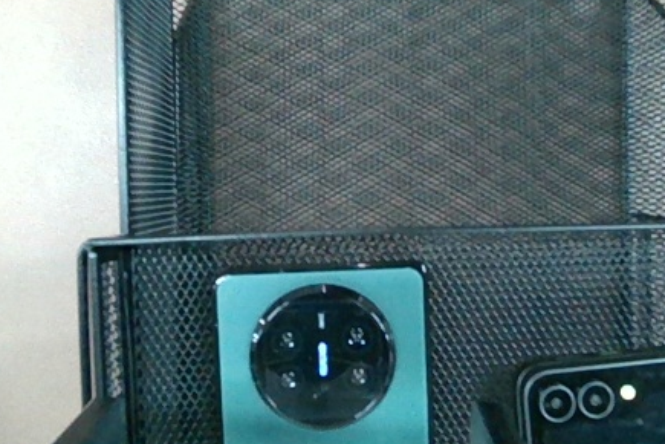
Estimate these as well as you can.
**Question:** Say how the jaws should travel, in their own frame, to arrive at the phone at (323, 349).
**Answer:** right by 0.2 inches; up by 0.2 inches; forward by 1.4 inches

